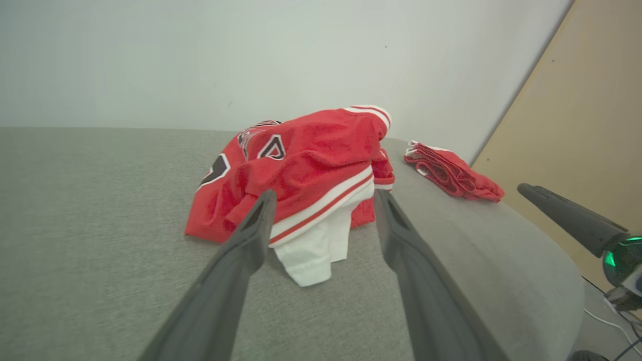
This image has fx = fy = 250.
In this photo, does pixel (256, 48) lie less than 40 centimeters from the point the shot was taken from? nope
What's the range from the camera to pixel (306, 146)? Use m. 0.188 meters
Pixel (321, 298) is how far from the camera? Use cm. 19.1 centimeters
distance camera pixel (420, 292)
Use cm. 6.6 centimeters
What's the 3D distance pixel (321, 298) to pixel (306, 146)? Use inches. 4.8 inches
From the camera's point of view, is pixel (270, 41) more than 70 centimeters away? nope
